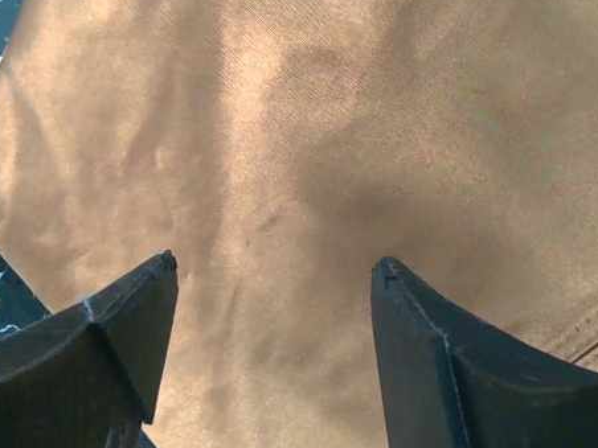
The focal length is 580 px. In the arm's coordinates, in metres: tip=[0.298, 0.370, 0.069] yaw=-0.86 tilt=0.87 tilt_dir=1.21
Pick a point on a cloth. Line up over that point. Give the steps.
Cloth: pixel (455, 74)
Spot straight below the gripper: (346, 234)
Offset right in the image ≈ 0.034 m
Offset up in the image ≈ 0.051 m
Image right, in the arm's axes = (cos(yaw), sin(yaw)) = (cos(-0.86), sin(-0.86)) = (0.652, -0.758)
Image up, in the arm's axes = (-sin(yaw), cos(yaw)) = (0.758, 0.652)
Move = offset right × image right + offset up × image up = 0.034 × (0.652, -0.758) + 0.051 × (0.758, 0.652) = (0.061, 0.007) m
New position = tip + move = (0.298, 0.370) + (0.061, 0.007) = (0.359, 0.377) m
Distance to move = √(0.061² + 0.007²) = 0.061 m
Lined up to begin with (within 0.02 m)? 0.061 ≥ 0.02, so no
